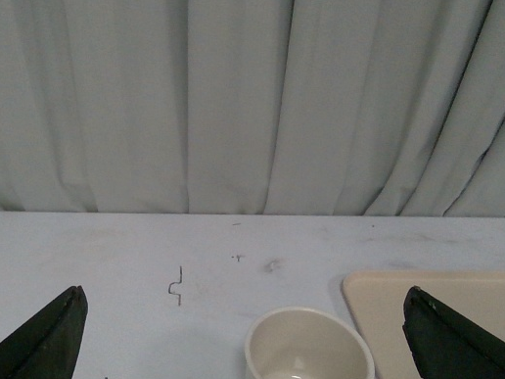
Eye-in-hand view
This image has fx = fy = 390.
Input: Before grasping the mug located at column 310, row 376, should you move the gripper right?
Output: yes
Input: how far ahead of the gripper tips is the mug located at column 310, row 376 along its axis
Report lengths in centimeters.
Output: That'd be 16.4 centimeters.
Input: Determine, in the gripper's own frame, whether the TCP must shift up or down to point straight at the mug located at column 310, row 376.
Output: Move the gripper down.
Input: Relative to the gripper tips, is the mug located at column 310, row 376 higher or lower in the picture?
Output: The mug located at column 310, row 376 is lower in the picture.
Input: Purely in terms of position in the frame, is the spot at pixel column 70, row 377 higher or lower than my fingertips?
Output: The spot at pixel column 70, row 377 is lower in the frame.
